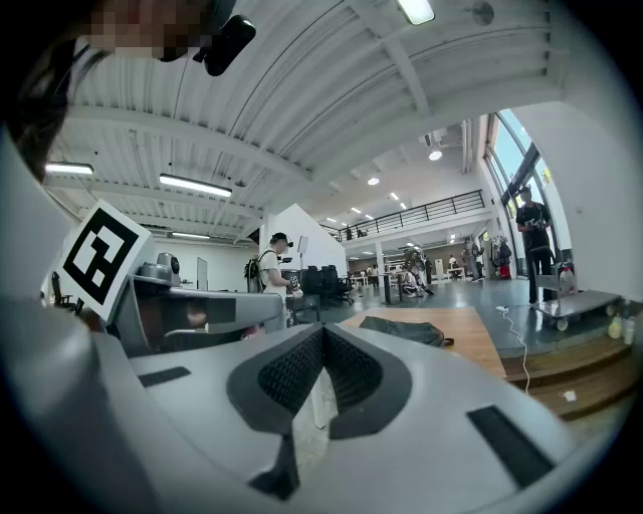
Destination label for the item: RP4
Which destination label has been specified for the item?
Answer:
RP4
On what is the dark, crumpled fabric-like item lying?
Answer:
It is lying on a light wooden surface.
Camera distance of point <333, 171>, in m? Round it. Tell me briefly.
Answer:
Looks like 2.2 m.
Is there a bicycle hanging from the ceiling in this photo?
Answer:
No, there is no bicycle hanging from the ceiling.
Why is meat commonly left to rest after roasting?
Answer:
Resting allows the juices to redistribute, so that the meat remains moist when it is carved.
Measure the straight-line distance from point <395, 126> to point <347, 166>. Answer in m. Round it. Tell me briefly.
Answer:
Roughly 0.8 m in a straight line.
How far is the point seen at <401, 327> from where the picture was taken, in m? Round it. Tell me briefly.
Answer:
Somewhere near 0.8 m.
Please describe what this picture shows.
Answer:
The picture is a wide-angle view past a grey gripper with dark textured pads into a spacious white-ceilinged indoor hall where several people are standing or working.
